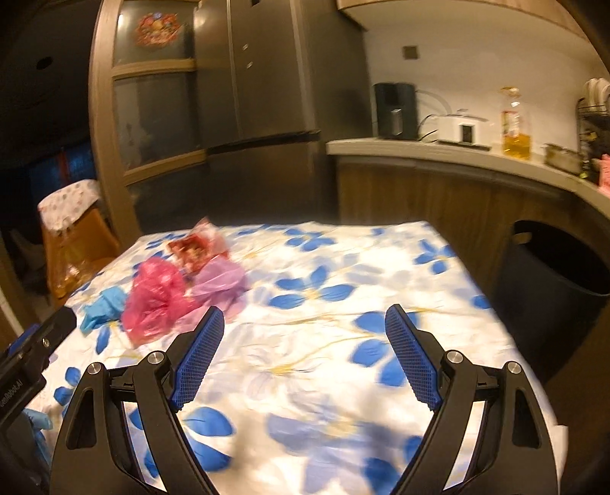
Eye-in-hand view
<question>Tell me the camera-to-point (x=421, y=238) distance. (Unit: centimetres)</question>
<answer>42.5 cm</answer>
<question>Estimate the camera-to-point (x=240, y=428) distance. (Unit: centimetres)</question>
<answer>14.4 cm</answer>
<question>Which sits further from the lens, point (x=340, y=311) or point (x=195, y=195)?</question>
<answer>Point (x=195, y=195)</answer>
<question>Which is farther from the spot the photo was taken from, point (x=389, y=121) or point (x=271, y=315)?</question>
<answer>Point (x=389, y=121)</answer>
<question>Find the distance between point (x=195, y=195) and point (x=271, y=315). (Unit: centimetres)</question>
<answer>123.3 cm</answer>
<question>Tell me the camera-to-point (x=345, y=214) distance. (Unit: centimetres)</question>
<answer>99.5 cm</answer>
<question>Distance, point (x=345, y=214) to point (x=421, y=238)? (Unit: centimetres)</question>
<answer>58.6 cm</answer>
